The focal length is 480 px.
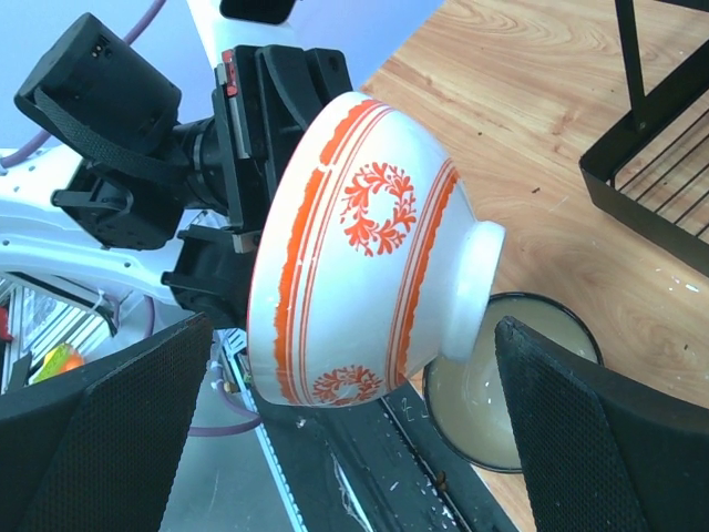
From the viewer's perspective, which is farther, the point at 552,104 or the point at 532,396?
the point at 552,104

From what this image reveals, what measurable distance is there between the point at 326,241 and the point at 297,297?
1.6 cm

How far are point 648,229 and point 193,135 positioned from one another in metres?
0.33

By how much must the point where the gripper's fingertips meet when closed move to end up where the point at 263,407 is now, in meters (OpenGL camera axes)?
(-0.096, -0.132, -0.361)

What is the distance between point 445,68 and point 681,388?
46.7 centimetres

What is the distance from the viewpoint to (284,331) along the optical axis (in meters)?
0.13

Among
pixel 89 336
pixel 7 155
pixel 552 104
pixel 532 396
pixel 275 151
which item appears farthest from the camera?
pixel 89 336

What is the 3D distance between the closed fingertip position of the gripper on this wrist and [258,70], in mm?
136

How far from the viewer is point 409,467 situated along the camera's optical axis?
396 millimetres

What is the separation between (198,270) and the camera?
0.44 m

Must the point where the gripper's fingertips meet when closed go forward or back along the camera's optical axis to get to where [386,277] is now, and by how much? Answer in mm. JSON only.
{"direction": "back", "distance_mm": 24}

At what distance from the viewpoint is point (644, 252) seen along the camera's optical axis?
368 millimetres

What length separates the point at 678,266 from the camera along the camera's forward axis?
0.35 meters

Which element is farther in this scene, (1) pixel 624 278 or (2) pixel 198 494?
(2) pixel 198 494

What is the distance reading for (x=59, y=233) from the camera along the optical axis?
1.359ft

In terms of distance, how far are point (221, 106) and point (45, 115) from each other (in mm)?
94

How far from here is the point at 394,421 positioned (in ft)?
1.41

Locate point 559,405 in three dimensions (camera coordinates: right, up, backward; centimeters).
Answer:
(4.3, -2.9, -9.9)

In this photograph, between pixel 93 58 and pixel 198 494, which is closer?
pixel 93 58

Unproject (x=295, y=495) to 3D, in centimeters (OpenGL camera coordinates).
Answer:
(-5.4, -21.1, -43.8)

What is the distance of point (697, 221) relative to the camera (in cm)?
35.4

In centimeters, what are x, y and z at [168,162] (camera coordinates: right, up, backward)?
(-10.6, 5.9, -27.5)

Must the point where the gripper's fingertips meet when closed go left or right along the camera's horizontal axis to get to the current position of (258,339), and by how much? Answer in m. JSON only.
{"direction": "left", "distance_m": 0.025}

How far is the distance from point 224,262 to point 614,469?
0.41 metres

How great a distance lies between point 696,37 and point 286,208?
0.50m

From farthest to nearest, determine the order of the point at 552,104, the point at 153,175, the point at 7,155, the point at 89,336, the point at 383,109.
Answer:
the point at 89,336
the point at 552,104
the point at 7,155
the point at 153,175
the point at 383,109

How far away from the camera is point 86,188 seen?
32.5 cm
